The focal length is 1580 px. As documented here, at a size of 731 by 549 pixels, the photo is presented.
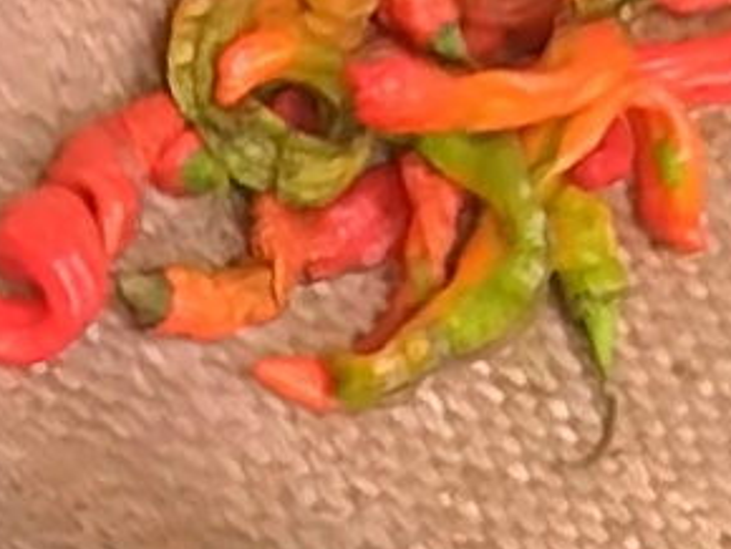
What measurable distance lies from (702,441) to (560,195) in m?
0.089

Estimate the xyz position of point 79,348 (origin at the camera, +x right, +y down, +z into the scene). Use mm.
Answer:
(-81, 21, 442)

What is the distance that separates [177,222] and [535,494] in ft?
0.443

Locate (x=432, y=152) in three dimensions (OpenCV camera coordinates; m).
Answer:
(0.021, -0.038, 0.498)

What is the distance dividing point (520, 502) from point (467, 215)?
101 mm

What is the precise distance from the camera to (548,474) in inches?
17.88

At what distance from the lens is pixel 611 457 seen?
461 mm

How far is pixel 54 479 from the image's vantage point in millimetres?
406

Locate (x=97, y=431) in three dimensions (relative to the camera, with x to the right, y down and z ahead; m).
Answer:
(-0.074, 0.043, 0.428)

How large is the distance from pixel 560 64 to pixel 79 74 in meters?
0.148

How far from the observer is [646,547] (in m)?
0.441

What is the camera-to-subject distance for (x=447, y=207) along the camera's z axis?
49.1 cm

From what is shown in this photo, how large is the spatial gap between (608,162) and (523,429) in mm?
99

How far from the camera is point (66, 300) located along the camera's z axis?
41.8cm

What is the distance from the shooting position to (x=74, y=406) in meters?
0.430

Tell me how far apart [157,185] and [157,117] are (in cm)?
2.1

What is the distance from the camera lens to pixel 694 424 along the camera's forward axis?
18.63 inches

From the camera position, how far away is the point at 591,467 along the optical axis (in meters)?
0.458

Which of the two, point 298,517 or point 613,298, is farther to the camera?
point 613,298
